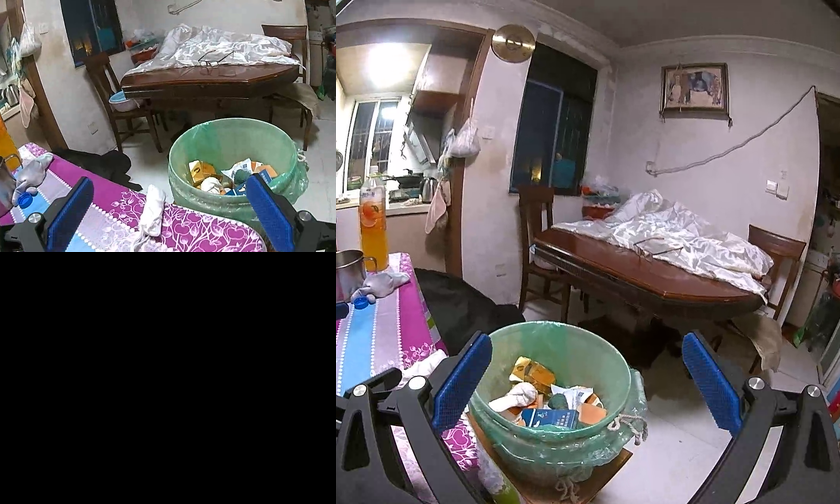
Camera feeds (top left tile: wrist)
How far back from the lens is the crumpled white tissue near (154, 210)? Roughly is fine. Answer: roughly 23 cm
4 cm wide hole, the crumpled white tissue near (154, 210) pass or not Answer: yep
